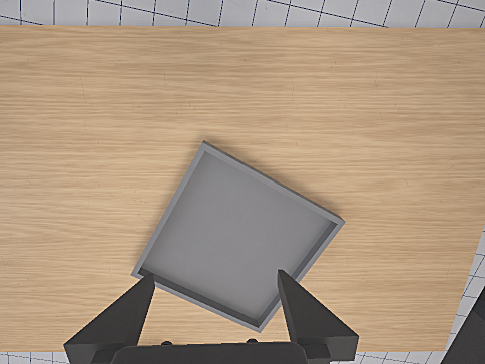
Which way should the end effector shift to line up with the tray at pixel column 234, row 239, left or right?
=> Right.
How far does the hand have to reach forward to get level with the tray at pixel column 234, row 239 in centimetres?
=> 9.7 centimeters.
Which one's closer to the fingers, the point at column 275, row 120 or the point at column 417, row 91?
=> The point at column 275, row 120.
can u tell if the point at column 346, row 73 is left or right of gripper
=> Right.
How much approach distance remains between the fingertips and the point at column 346, row 73 in centimetres?
=> 11.0 centimeters.
In the wrist camera's image, what's the vertical gap between the point at column 346, row 73 and the gripper's pointing direction in centimetres?
=> Up: 11.6 centimeters.
